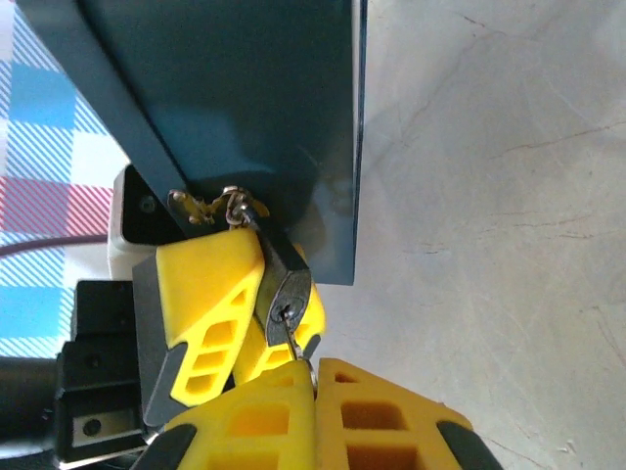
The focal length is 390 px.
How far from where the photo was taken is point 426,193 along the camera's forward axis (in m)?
0.206

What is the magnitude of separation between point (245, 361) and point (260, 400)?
0.072m

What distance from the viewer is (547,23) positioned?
0.149 metres

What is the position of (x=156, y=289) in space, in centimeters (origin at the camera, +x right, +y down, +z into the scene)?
(-5.2, 1.8, 13.0)

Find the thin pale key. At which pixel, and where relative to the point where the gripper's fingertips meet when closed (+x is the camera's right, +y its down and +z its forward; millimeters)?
(294, 346), offset (-6, 0, 31)

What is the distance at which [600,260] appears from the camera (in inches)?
4.96

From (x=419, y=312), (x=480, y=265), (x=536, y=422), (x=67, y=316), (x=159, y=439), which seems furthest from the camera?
(x=67, y=316)

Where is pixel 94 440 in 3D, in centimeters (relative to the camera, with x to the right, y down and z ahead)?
(-8.0, 7.6, 14.2)

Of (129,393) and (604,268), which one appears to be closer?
(604,268)

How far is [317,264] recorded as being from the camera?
185mm

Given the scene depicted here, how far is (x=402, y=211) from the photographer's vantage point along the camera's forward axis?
0.223 meters

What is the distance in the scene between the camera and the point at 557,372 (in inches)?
5.36

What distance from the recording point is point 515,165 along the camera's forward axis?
0.157 m

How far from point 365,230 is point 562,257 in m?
0.133

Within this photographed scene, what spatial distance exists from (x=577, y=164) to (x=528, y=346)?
6.9 centimetres

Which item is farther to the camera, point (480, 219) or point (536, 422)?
point (480, 219)

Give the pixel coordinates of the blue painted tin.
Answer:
(245,98)

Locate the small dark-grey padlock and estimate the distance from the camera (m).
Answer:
[286, 283], 0.115 m

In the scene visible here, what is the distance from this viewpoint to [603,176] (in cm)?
12.7

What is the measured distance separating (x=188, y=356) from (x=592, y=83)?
165 mm
